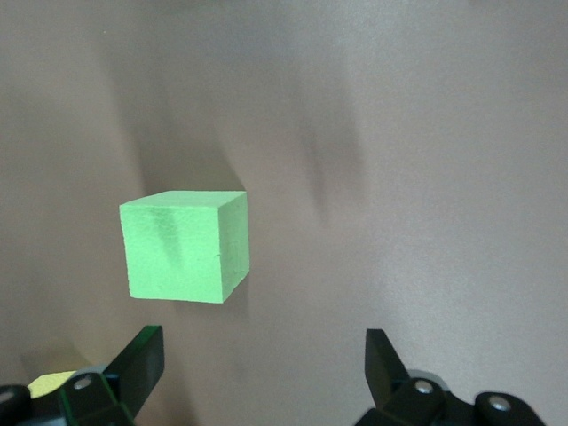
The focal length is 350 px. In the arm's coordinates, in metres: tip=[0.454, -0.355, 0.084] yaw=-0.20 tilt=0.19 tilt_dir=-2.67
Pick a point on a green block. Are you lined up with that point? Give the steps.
Green block: at (184, 247)
Spot straight below the gripper: (291, 275)
Gap right in the image ~ -0.054 m
Gap up in the image ~ 0.038 m
Image right, in the arm's axes = (cos(yaw), sin(yaw)) = (cos(-0.20), sin(-0.20)) = (0.980, -0.199)
Image up, in the arm's axes = (-sin(yaw), cos(yaw)) = (0.199, 0.980)
Move = gap right * image right + gap up * image up = -0.054 * (0.980, -0.199) + 0.038 * (0.199, 0.980) = (-0.045, 0.048) m
New position = tip + move = (0.454, -0.355) + (-0.045, 0.048) = (0.409, -0.307) m
Length of the move = sqrt((-0.045)**2 + 0.048**2) = 0.066 m
Lined up (within 0.02 m)? 0.066 >= 0.02, so no
